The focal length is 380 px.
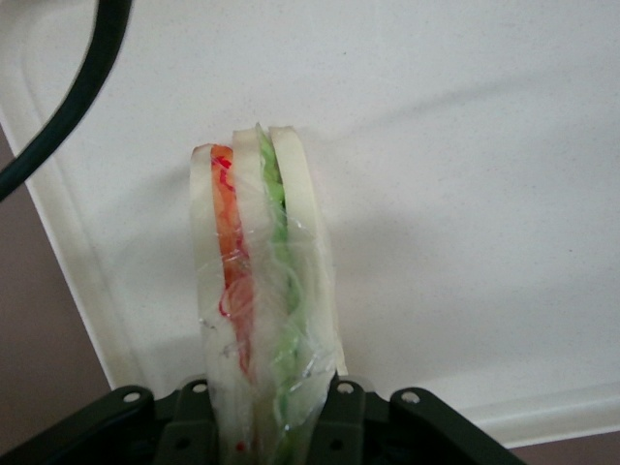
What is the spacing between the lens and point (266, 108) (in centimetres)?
17.1

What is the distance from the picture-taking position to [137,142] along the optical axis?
177mm

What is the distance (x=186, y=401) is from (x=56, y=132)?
9.9 centimetres

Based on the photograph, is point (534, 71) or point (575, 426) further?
point (575, 426)

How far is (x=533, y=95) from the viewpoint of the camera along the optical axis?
0.164 meters

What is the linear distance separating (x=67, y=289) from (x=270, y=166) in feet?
0.465

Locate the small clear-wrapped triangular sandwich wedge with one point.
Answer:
(261, 292)

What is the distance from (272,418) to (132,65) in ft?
0.529

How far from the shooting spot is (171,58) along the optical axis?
168 millimetres

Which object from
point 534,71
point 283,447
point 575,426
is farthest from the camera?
point 575,426

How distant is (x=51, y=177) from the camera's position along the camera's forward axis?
0.181 metres

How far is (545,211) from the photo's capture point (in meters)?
0.175

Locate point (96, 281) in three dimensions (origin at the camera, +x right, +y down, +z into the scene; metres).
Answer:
(-0.112, 0.023, 0.194)

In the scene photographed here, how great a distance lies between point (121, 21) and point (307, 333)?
0.126 m

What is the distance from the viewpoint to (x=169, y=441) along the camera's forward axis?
0.288ft

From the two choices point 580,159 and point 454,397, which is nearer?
point 580,159

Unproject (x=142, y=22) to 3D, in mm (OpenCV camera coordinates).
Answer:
(-75, -95, 166)

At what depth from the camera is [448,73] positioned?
16.4cm
